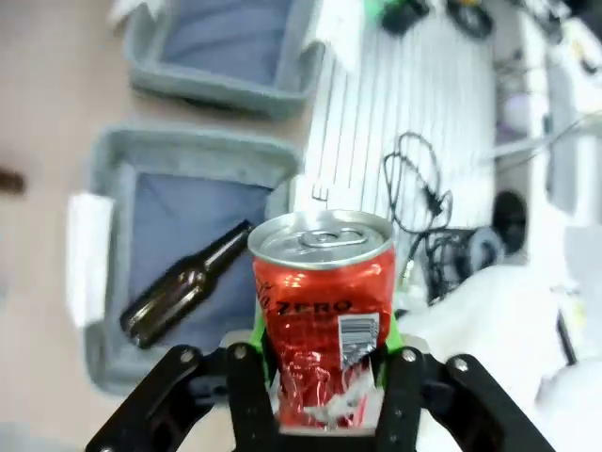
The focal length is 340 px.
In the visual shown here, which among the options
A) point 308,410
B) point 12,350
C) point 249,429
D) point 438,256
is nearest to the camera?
point 249,429

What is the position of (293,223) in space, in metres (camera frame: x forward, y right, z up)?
(0.137, 0.000, 0.004)

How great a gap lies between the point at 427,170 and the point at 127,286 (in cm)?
45.0

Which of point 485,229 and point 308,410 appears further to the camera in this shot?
point 485,229

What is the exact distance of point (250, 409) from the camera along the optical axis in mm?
83

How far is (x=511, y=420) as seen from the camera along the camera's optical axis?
69 millimetres

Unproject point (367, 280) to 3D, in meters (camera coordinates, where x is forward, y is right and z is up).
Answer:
(0.101, 0.022, -0.014)

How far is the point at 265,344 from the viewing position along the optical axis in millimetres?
119

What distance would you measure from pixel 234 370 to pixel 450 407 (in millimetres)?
71

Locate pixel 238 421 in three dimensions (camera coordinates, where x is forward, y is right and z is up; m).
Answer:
(0.079, -0.014, -0.049)

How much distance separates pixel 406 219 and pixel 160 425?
44.4 centimetres

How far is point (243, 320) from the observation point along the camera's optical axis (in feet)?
1.323

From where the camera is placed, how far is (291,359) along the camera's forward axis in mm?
112

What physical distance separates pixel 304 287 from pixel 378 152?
1.321ft

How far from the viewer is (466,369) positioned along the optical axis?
0.310 feet

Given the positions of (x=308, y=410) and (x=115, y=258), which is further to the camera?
(x=115, y=258)

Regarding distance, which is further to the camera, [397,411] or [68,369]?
[68,369]

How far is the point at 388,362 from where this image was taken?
0.106 meters

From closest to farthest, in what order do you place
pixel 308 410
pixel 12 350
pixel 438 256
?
pixel 308 410 < pixel 12 350 < pixel 438 256

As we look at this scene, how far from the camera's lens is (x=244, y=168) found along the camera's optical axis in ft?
1.312

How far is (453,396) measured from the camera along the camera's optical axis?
0.092m

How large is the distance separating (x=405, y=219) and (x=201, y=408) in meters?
0.422
